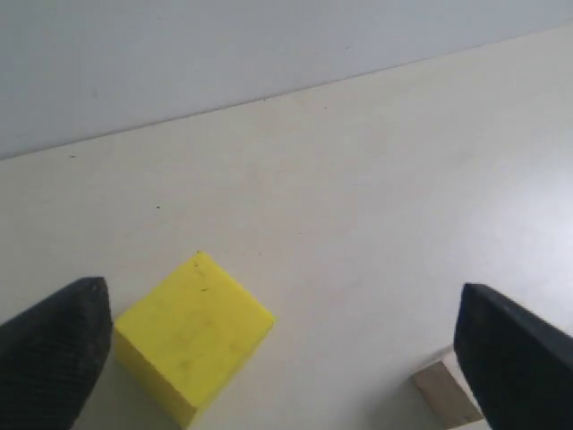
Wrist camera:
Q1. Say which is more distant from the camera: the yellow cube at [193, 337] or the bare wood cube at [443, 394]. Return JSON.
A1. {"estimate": "bare wood cube"}

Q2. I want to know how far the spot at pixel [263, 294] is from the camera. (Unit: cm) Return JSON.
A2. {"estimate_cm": 31}

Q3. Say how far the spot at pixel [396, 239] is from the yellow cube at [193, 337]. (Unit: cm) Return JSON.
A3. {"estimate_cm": 21}

